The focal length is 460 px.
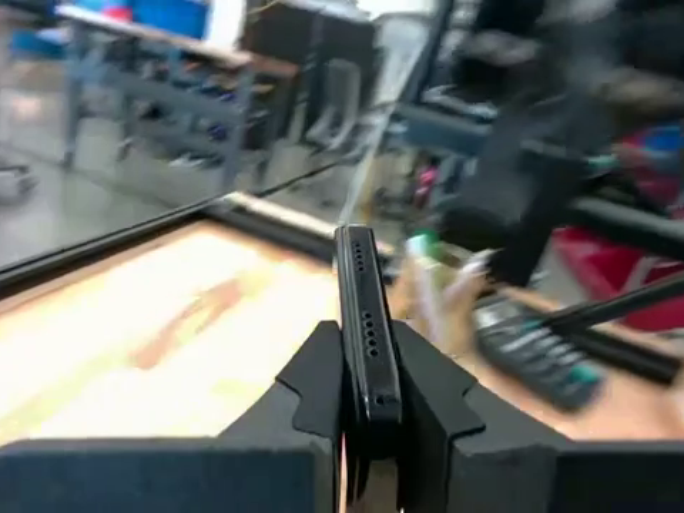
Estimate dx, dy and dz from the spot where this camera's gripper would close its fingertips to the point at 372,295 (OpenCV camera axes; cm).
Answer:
(0.2, -1.1, -0.2)

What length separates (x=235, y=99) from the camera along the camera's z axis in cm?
317.1

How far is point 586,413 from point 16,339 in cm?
53.5

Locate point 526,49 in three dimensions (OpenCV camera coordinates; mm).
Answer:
(97, -109, 248)

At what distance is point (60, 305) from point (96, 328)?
4.6cm

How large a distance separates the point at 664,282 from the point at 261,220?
560 millimetres

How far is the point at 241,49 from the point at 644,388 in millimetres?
3045

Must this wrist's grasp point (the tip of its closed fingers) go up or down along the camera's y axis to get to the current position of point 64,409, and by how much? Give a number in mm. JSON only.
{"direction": "down", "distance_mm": 83}

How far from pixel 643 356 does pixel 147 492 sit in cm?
72.6

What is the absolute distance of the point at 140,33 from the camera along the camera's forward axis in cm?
294.7

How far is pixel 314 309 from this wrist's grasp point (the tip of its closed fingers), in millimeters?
427

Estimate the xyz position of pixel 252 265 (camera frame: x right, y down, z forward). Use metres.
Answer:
(-0.118, 0.012, 0.602)

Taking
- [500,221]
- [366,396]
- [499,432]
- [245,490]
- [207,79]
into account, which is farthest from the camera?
[207,79]

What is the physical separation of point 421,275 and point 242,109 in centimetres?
295.2

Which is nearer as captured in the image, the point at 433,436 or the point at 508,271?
the point at 433,436

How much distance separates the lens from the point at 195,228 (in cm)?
66.5

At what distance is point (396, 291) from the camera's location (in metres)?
0.514

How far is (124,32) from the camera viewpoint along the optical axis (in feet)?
9.807

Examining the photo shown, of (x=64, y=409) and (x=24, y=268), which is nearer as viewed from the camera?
(x=64, y=409)

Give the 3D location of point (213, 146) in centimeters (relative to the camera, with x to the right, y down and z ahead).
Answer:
(-99.7, -85.0, 351.3)

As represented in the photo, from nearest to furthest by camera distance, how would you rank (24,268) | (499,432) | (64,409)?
(499,432) < (64,409) < (24,268)

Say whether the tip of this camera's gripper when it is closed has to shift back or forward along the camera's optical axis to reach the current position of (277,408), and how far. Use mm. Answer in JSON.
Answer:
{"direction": "back", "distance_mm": 45}

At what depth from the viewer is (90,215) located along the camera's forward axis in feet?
9.088

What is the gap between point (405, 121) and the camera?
44.35 inches

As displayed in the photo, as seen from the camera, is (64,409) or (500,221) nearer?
(64,409)

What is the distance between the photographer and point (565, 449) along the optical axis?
0.040 meters

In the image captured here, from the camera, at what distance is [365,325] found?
0.098m
